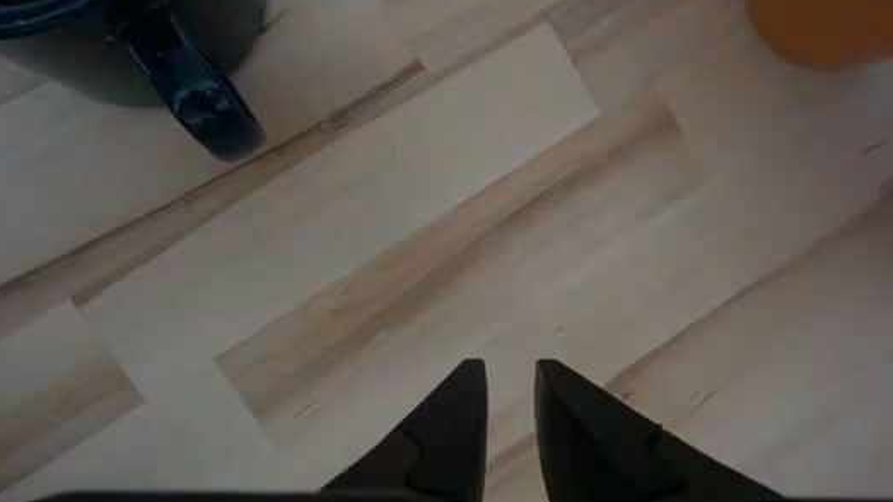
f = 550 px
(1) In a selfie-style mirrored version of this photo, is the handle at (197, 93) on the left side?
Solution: no
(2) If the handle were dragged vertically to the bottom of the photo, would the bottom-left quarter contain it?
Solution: yes
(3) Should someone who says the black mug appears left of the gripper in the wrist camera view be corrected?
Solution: no
